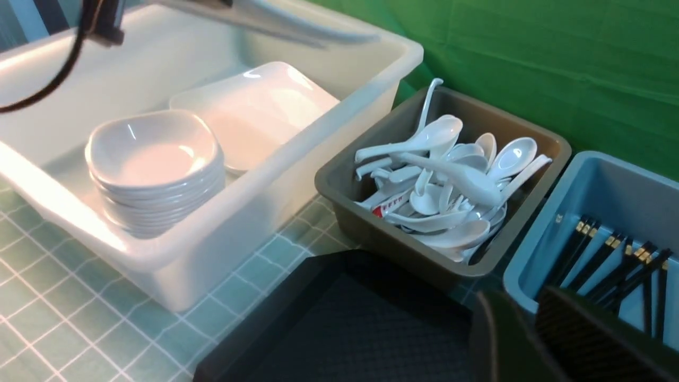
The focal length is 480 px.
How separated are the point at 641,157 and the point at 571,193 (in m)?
0.105

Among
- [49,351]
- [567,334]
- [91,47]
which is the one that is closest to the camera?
[567,334]

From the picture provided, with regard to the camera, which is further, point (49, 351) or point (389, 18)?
point (389, 18)

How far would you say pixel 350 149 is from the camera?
610mm

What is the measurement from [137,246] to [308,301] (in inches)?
7.90

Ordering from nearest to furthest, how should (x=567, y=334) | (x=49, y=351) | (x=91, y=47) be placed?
(x=567, y=334) < (x=49, y=351) < (x=91, y=47)

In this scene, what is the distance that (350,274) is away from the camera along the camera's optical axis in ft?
1.920

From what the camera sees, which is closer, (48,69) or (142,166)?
(142,166)

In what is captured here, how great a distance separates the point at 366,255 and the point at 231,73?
0.489m

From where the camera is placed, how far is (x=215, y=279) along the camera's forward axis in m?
0.554

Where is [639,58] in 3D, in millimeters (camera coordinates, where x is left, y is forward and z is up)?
(-340, 566, 166)

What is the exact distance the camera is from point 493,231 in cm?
61.0

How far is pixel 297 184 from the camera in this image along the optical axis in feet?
1.968

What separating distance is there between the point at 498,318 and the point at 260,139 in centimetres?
65.6

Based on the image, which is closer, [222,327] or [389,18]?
[222,327]

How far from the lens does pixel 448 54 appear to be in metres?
0.708

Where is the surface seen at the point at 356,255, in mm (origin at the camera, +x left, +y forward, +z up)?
(-8, 590, -69)

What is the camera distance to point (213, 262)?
526 millimetres

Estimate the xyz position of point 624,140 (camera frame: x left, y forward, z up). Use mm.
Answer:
(-357, 629, 77)

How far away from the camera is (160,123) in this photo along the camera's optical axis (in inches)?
21.37

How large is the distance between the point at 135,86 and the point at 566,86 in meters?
0.639

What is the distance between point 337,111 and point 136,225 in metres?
0.256

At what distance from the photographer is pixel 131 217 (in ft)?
1.607
